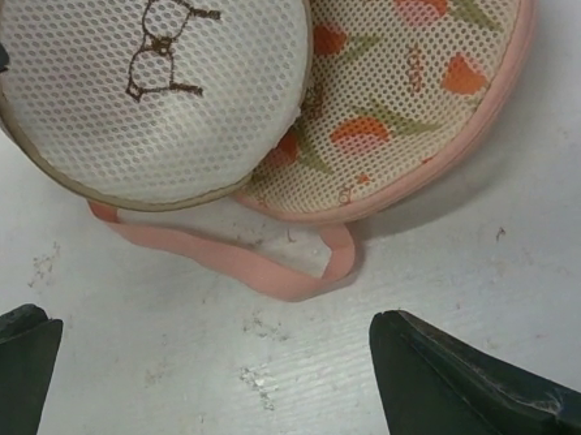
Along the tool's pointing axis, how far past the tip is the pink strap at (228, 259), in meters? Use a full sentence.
For the fingertips to be even with the pink strap at (228, 259), the arm must advance 0.127 m.

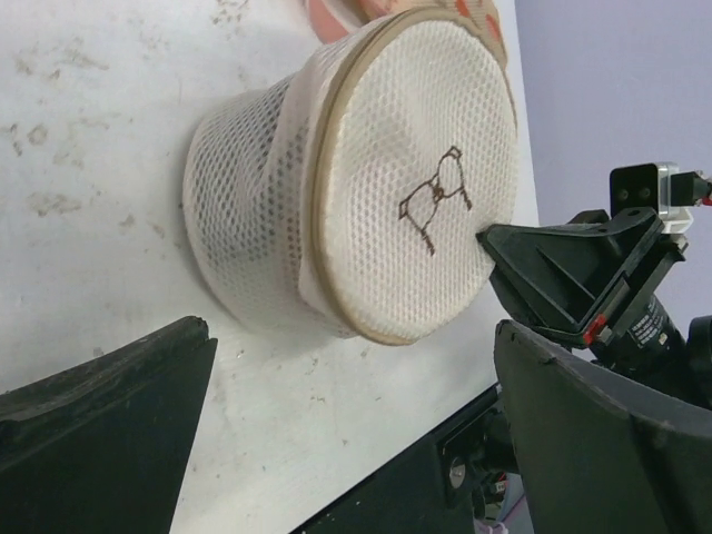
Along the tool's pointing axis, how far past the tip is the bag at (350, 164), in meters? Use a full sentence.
For the fingertips to be even with the bag at (350, 164), the arm must advance 0.079 m.

